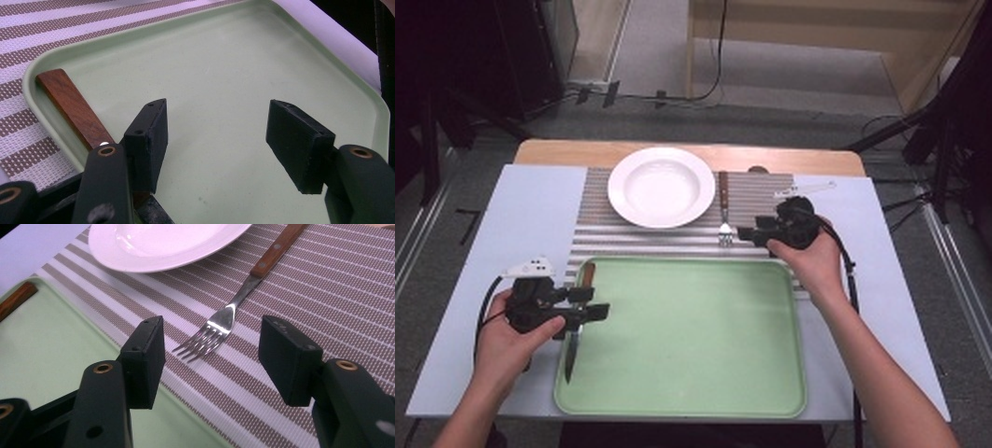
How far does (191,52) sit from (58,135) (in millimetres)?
141

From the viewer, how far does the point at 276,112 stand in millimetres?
96

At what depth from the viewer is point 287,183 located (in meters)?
0.170

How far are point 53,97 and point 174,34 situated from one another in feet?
0.431

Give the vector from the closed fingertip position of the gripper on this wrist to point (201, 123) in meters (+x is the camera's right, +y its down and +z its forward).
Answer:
(-0.007, 0.007, 0.054)

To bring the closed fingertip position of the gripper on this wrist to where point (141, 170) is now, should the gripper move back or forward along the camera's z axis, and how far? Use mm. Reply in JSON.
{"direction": "back", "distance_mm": 37}

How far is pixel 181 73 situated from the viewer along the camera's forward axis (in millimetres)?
185

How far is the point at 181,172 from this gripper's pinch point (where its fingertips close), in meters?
0.051

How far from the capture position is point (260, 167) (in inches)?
6.55

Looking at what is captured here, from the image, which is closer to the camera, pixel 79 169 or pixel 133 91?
pixel 79 169

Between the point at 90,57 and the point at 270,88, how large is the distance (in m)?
0.183

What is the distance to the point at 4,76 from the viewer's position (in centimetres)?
12.8

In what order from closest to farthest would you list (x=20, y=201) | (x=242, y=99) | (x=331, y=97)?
(x=20, y=201) < (x=242, y=99) < (x=331, y=97)

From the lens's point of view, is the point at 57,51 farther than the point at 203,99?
No

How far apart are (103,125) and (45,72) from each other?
4.7cm

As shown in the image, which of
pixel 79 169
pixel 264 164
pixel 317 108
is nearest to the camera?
pixel 79 169

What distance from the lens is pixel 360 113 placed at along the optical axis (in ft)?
0.930

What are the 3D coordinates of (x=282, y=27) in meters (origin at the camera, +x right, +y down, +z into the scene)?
(0.138, -0.139, 0.330)

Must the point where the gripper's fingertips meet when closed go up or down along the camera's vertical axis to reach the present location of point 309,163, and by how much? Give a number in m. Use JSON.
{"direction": "down", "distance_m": 0.017}

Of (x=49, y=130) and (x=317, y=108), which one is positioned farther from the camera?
(x=317, y=108)

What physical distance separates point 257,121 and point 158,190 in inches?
4.45

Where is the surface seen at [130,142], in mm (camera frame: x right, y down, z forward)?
(-24, 11, 72)

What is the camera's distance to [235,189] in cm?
14.7

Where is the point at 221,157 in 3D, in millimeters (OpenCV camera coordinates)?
(18, 35, 157)

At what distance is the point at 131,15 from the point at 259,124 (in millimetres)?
169

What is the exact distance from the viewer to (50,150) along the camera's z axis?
11.7 centimetres

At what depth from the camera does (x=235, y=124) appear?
0.590ft
